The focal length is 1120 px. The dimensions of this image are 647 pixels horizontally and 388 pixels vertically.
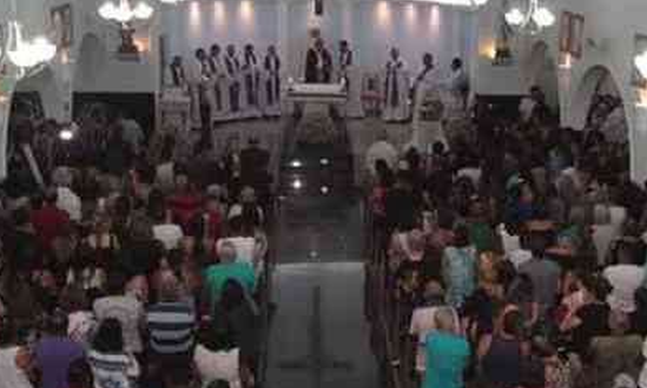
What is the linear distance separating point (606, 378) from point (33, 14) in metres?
9.66

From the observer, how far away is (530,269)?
28.8 ft

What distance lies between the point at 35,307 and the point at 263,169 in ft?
20.7

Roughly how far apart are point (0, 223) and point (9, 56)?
2236mm

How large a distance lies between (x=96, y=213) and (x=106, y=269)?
1987 millimetres

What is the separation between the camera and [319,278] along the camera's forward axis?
13278 mm

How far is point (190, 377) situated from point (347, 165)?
11.3 meters

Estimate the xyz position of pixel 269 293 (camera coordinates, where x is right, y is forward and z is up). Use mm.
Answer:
(-593, 12396, -1098)

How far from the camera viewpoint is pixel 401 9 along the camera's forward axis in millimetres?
23895

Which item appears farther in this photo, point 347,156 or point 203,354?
point 347,156

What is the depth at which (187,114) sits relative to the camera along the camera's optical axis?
66.8 feet

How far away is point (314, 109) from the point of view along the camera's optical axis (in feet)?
68.1

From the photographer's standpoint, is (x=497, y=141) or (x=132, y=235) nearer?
(x=132, y=235)

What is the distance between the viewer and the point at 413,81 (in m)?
23.6

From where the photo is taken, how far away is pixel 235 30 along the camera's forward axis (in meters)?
23.9

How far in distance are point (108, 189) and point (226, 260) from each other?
388 cm

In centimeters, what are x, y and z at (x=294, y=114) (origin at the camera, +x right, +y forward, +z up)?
(-53, 2120, 148)

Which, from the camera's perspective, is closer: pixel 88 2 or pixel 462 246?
pixel 462 246

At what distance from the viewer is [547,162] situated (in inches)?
559

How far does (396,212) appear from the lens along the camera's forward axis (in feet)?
39.2

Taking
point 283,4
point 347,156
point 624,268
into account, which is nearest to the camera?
point 624,268

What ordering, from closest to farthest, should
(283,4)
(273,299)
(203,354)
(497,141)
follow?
(203,354)
(273,299)
(497,141)
(283,4)

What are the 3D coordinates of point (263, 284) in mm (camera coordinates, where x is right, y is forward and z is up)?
(-597, 11132, -904)
